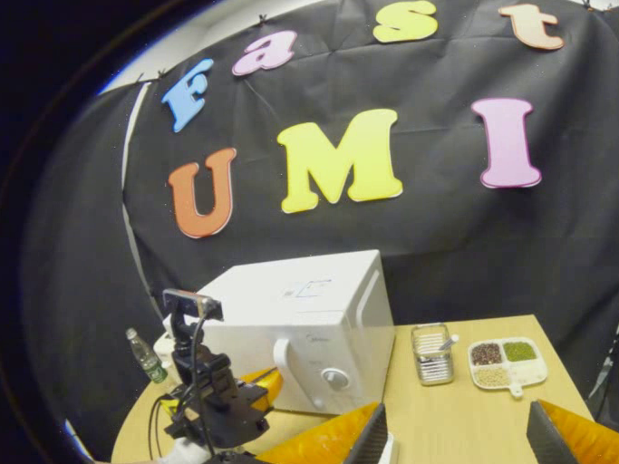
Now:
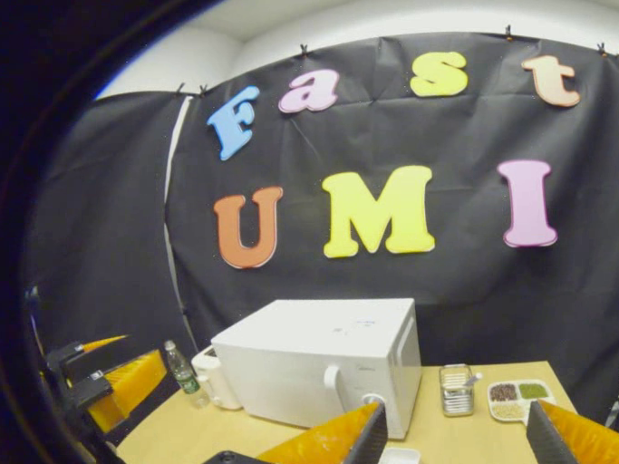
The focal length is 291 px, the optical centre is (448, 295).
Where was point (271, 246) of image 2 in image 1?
[227, 210]
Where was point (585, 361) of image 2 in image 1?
[575, 312]
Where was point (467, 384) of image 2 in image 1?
[444, 347]
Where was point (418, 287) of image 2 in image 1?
[386, 237]
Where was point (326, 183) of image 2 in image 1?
[281, 136]
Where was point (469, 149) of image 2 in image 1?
[440, 89]
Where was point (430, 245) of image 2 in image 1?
[397, 190]
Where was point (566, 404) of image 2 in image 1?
[557, 367]
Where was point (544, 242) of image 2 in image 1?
[526, 183]
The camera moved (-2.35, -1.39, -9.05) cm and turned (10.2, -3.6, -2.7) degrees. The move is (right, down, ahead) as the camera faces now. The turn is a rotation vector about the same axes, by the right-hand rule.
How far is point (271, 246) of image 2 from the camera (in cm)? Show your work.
In image 1: (227, 210)
Lens distortion: too large to triangulate
Depth by eye ~ 84.7 cm
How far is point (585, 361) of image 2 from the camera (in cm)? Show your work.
In image 1: (575, 312)
Lens distortion: too large to triangulate
Depth by eye ~ 93.6 cm
